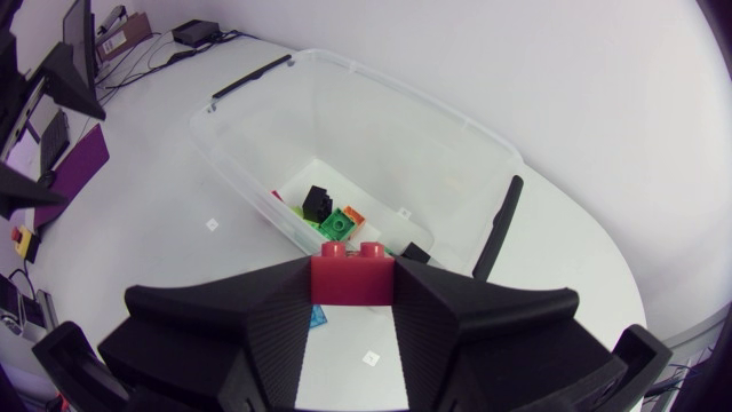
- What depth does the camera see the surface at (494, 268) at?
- It's about 13.0 inches away.
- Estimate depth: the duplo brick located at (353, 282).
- Roughly 3.7 inches from the viewpoint.
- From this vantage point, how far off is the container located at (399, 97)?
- About 10.2 inches.
